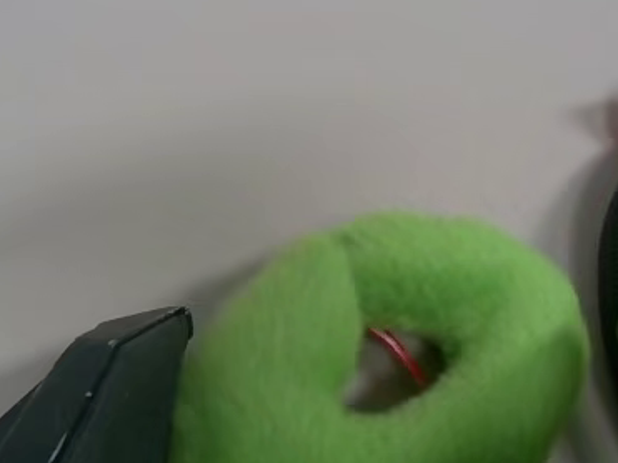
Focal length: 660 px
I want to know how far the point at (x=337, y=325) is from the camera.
9.7 centimetres

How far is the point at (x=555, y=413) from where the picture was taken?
9.9 centimetres

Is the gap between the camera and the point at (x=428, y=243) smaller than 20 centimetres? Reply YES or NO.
YES

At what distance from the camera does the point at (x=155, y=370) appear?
8.5 centimetres

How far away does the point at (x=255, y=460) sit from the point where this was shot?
8.7 centimetres

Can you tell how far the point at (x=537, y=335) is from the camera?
10.2 centimetres

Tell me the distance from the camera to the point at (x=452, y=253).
10.3 centimetres

